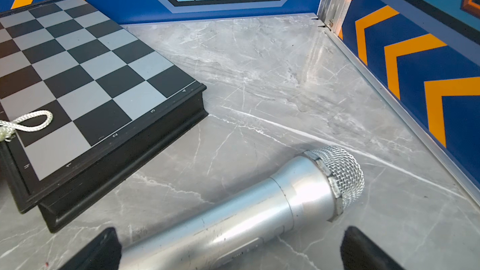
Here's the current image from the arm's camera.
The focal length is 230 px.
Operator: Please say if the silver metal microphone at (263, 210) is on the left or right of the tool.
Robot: Right, as far as I can tell.
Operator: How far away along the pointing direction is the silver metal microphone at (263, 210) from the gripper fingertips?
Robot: 4.3 centimeters along the approach axis.
